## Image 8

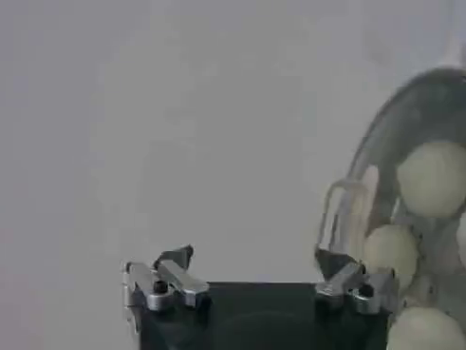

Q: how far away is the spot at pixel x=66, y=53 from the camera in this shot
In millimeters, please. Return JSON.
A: {"answer_mm": 604}
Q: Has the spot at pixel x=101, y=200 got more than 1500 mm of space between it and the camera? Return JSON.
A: {"answer": false}
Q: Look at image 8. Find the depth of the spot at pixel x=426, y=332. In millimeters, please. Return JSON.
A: {"answer_mm": 250}
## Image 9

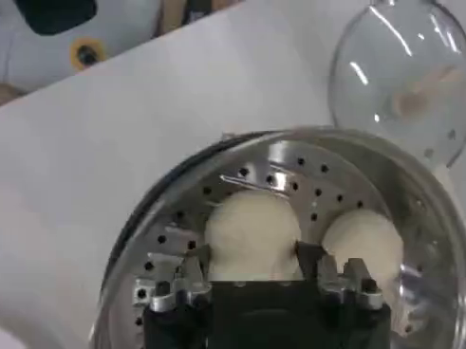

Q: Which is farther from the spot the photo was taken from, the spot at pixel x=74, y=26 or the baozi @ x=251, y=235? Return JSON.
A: {"answer": "spot at pixel x=74, y=26"}
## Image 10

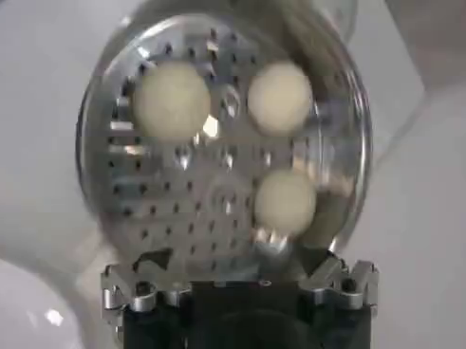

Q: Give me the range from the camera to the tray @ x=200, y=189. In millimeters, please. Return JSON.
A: {"answer_mm": 331}
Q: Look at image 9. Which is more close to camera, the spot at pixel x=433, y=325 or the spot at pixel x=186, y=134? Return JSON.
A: {"answer": "spot at pixel x=433, y=325"}
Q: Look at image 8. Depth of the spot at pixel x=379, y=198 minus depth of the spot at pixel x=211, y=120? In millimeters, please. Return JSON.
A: {"answer_mm": -223}
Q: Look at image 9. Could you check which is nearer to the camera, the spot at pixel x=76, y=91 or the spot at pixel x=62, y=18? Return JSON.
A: {"answer": "spot at pixel x=76, y=91"}
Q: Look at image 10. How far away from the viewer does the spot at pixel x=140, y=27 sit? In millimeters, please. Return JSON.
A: {"answer_mm": 274}
